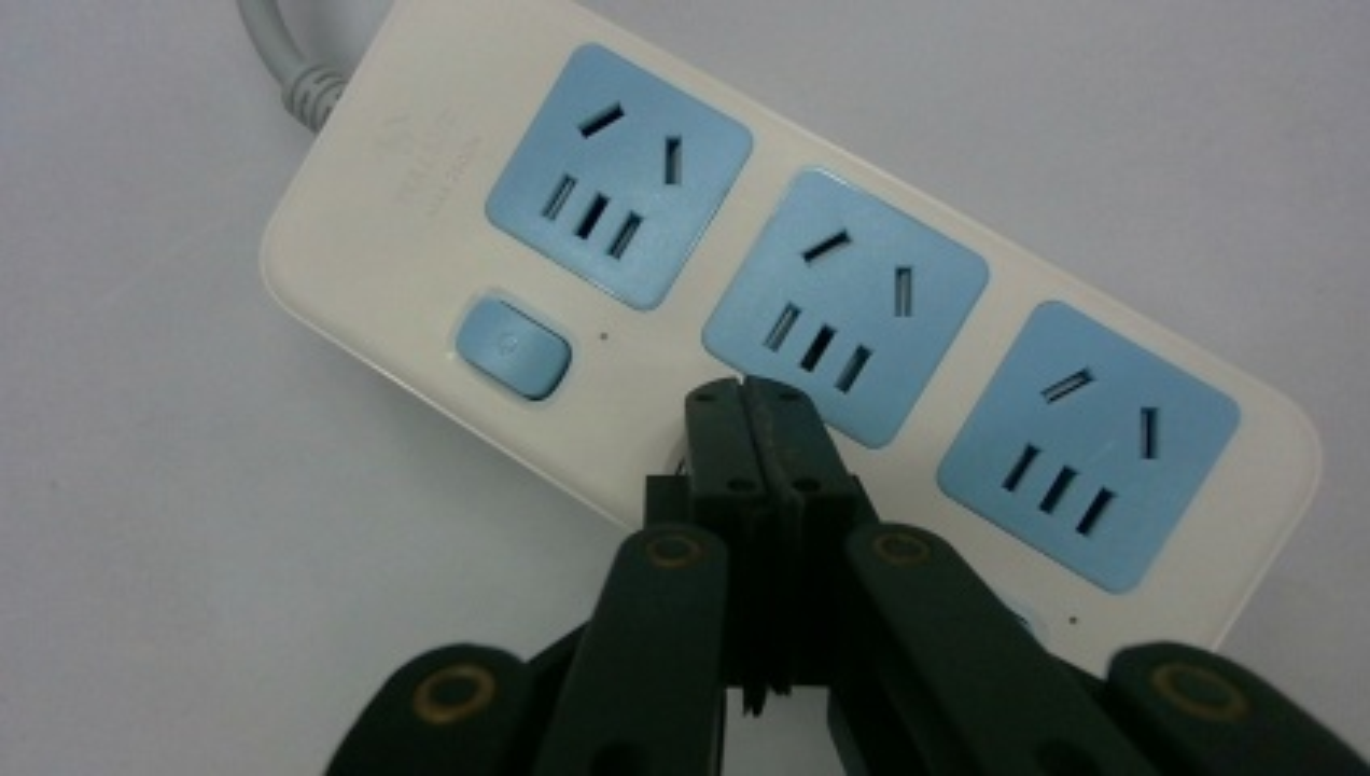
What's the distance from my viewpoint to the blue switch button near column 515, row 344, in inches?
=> The blue switch button near column 515, row 344 sits about 4.5 in away.
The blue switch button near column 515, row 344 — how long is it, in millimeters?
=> 19 mm, roughly.
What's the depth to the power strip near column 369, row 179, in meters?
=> Approximately 0.119 m.
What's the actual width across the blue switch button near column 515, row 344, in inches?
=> 0.4 in or so.
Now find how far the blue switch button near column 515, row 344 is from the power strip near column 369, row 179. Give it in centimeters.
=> I get 3.9 cm.
